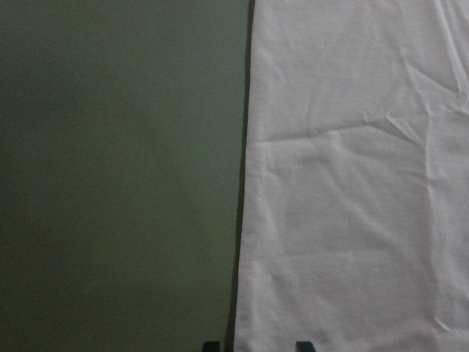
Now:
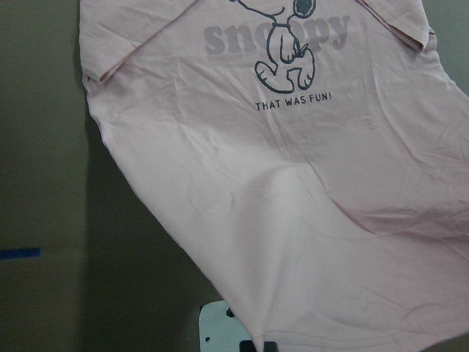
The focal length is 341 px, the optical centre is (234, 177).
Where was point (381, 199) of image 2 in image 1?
out of view
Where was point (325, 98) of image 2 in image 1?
out of view
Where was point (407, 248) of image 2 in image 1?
out of view
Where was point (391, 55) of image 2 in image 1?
out of view
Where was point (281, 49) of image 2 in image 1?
out of view
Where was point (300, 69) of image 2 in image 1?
out of view
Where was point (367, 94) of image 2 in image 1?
out of view
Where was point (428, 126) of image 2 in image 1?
out of view
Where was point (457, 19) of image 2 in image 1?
out of view
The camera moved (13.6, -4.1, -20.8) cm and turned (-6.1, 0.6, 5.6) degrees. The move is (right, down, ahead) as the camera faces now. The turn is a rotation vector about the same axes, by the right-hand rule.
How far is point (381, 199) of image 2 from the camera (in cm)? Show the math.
Match in image 1: out of view, so can't triangulate
Depth ≈ 40.9 cm
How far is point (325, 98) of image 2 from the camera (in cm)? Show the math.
Match in image 1: out of view, so can't triangulate
Depth ≈ 42.1 cm
